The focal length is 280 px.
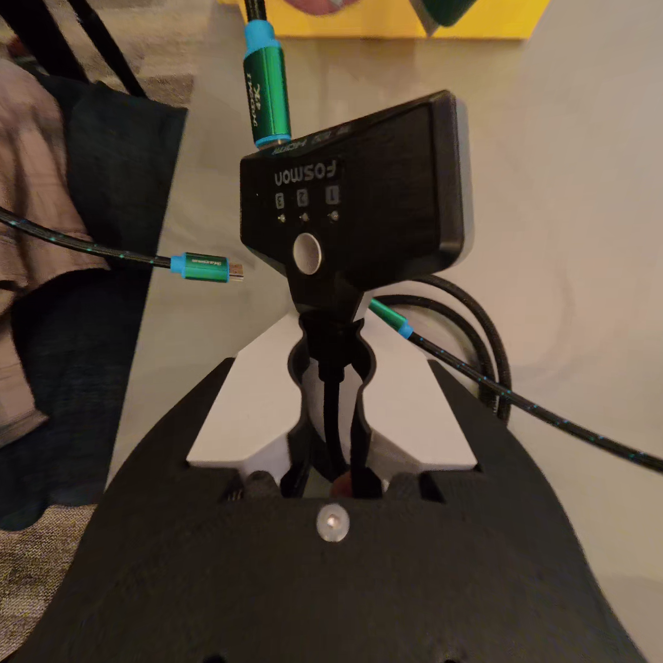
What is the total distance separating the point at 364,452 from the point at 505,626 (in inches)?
1.54

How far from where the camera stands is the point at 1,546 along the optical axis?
2.539ft

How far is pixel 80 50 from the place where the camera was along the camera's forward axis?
129.1cm

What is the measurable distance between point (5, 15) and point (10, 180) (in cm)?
27.8

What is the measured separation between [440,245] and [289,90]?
281 millimetres

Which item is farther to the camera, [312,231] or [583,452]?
[583,452]

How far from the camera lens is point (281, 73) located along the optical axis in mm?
103

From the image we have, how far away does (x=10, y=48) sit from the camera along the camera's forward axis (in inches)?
49.12

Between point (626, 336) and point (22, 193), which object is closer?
point (626, 336)

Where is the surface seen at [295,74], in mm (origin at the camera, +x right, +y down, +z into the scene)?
(-34, -241, 260)

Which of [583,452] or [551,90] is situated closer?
[583,452]

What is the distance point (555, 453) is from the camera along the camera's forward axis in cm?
16.3

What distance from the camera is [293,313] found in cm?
12.1

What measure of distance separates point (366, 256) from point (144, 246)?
27.9 cm

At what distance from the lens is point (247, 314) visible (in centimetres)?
19.7

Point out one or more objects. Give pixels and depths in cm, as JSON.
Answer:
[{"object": "table", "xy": [556, 251], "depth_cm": 19.8}, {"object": "switch", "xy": [353, 215], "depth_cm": 8.2}]

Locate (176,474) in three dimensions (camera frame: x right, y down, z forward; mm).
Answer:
(-34, 31, 61)

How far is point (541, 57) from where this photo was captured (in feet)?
0.821
